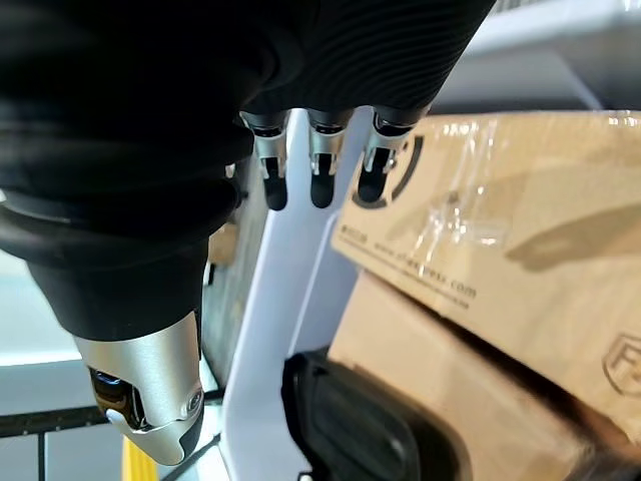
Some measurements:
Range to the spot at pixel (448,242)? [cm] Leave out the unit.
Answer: 25.9
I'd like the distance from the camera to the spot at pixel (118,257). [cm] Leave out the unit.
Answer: 5.4
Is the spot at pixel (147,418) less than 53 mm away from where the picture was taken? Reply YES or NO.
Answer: NO
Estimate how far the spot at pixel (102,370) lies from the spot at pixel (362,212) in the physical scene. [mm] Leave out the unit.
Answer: 304
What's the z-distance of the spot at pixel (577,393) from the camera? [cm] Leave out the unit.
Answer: 17.8
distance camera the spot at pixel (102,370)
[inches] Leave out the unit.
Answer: 2.9
